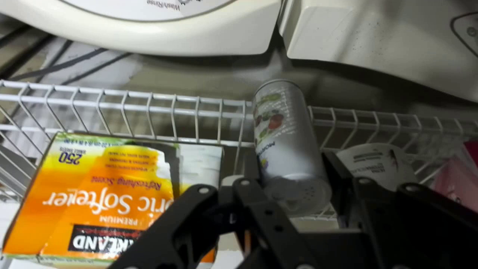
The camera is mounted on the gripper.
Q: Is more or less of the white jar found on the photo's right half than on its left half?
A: More
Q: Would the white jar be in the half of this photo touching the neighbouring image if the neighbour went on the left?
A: No
